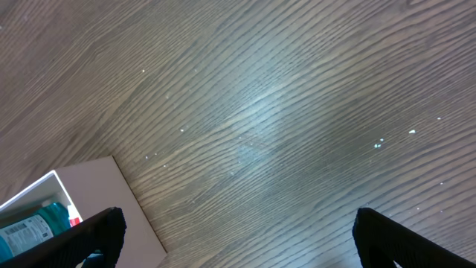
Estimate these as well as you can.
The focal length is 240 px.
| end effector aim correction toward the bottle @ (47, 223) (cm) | left 30.6, down 22.2 |
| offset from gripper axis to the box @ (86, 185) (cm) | left 20.3, down 12.7 |
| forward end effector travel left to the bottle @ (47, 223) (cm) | 21.6 |
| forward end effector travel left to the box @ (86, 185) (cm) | 19.1 |
